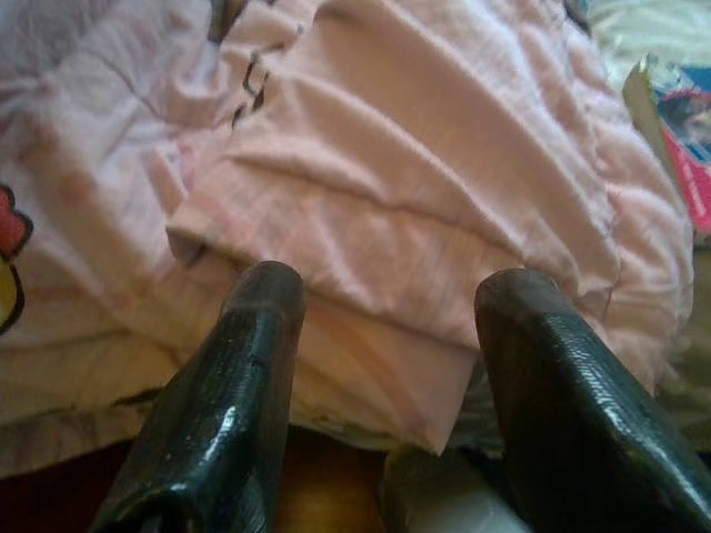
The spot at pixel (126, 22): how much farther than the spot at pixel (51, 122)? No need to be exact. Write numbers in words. Five centimetres.
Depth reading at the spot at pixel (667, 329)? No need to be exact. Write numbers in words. Twenty-three centimetres.
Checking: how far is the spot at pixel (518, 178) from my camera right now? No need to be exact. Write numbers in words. Twenty-two centimetres.
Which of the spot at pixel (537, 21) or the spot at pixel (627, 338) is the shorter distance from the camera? The spot at pixel (627, 338).
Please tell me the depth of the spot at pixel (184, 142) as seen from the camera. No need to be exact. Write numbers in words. Twenty-eight centimetres.
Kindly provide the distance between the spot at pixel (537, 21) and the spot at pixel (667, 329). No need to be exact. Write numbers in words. Twenty centimetres.
